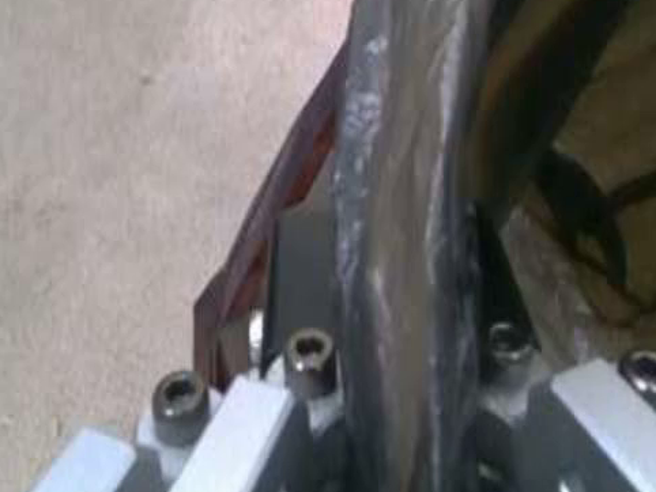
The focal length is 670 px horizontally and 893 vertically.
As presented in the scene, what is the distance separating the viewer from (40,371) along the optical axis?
0.41m

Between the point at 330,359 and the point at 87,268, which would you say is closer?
the point at 330,359

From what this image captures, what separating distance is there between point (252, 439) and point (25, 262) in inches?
15.48

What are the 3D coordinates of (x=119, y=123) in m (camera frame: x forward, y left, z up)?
(0.493, 0.156, 0.070)

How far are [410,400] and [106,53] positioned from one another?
0.48 meters

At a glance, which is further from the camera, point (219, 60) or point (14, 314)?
point (219, 60)

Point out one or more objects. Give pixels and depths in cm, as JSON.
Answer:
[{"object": "dark plastic liner", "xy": [423, 124], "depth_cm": 10.3}]

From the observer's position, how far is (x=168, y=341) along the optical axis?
435 mm

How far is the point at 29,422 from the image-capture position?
0.39m

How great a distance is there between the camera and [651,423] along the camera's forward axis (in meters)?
0.09

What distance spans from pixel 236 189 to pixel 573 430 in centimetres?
42.1

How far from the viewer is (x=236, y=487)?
81 millimetres

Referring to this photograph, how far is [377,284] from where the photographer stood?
104 millimetres

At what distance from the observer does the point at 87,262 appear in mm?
443

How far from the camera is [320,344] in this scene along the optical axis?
0.11 metres

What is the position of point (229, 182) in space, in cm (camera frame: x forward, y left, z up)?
(49.4, 7.3, 3.6)

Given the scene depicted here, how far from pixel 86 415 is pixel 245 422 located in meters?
0.35
